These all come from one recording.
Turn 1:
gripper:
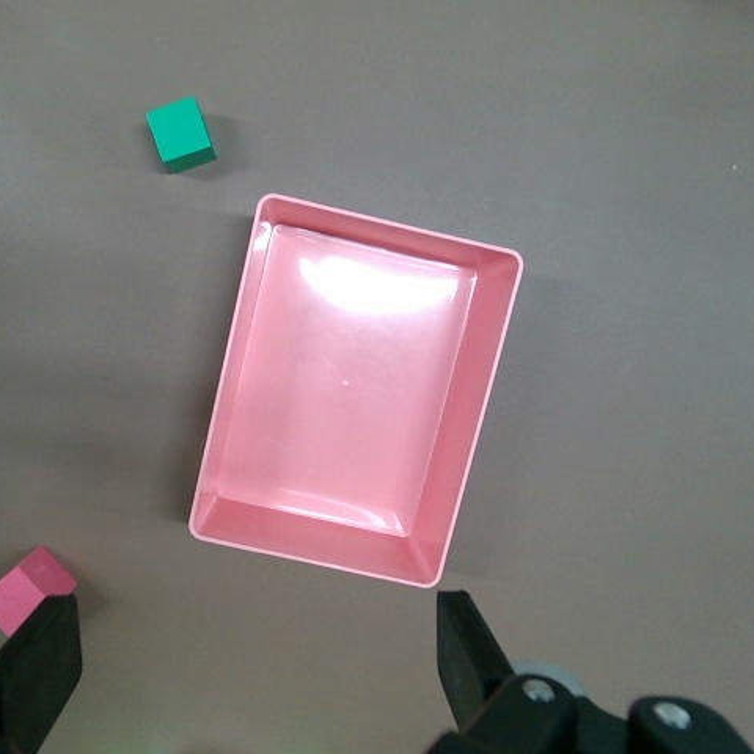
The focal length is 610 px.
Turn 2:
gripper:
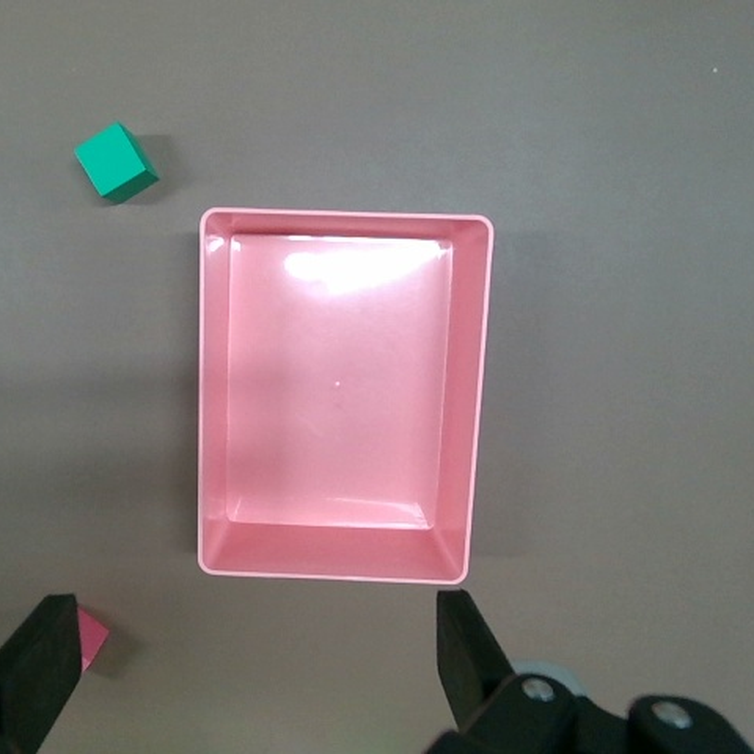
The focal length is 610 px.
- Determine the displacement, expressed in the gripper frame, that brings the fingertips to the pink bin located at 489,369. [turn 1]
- Right 18.9cm, up 2.3cm, forward 39.5cm.
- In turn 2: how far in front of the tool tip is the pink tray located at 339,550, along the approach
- 41.7cm.
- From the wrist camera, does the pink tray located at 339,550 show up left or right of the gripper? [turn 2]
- Right.
